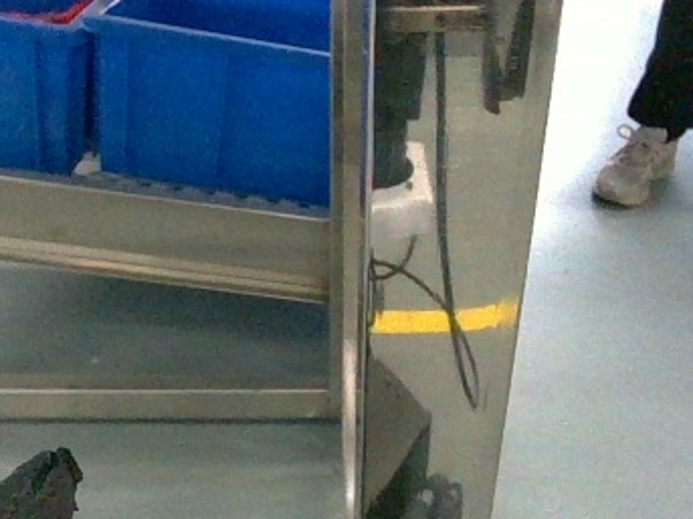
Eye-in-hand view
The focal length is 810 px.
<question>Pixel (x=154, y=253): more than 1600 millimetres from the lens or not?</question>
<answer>No.</answer>
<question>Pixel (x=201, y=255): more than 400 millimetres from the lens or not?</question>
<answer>Yes.</answer>
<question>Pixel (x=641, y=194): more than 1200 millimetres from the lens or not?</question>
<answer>Yes.</answer>
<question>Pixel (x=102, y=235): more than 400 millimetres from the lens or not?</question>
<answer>Yes.</answer>
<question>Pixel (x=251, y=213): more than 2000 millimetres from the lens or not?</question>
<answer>No.</answer>
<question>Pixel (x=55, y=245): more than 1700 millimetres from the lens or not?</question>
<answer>No.</answer>
